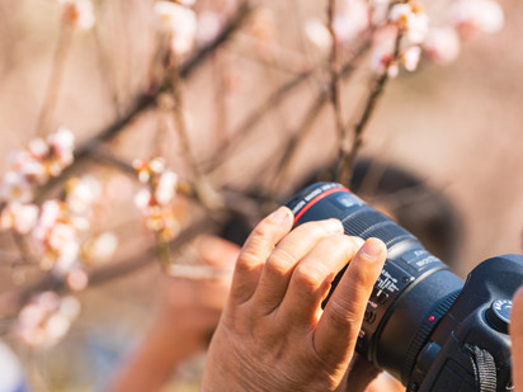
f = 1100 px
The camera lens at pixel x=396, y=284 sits 64.9 cm from the camera.
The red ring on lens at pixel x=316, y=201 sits 66.9 cm from the camera.
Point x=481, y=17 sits 86.7 cm from the camera.
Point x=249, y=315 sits 62.0 cm from the camera.
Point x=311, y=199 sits 67.0 cm from the camera.
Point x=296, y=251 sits 61.2 cm from the camera.
